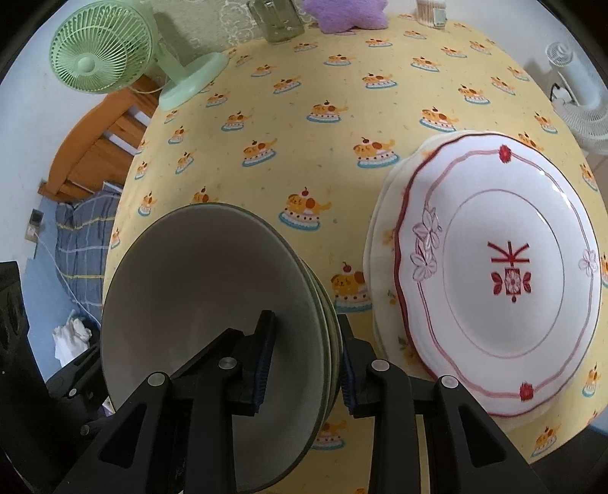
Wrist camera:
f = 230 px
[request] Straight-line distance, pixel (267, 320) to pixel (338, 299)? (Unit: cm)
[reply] 7.4
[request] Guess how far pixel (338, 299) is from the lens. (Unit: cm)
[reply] 16.2
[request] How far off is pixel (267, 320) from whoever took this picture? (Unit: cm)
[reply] 10.1
